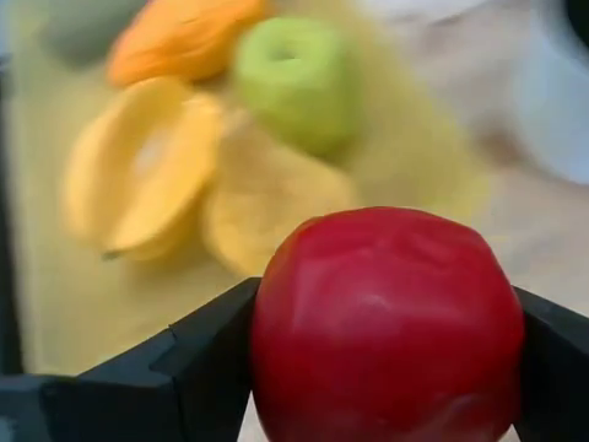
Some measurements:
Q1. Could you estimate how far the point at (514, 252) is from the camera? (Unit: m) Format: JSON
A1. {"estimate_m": 0.204}

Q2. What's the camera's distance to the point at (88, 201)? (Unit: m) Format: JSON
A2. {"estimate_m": 0.207}

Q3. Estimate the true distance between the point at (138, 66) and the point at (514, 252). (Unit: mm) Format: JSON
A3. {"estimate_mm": 251}

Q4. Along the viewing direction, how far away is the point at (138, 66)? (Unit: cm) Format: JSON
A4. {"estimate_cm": 26.0}

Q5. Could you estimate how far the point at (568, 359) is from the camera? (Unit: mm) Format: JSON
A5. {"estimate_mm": 63}

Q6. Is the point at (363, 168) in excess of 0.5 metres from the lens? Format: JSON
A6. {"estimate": false}

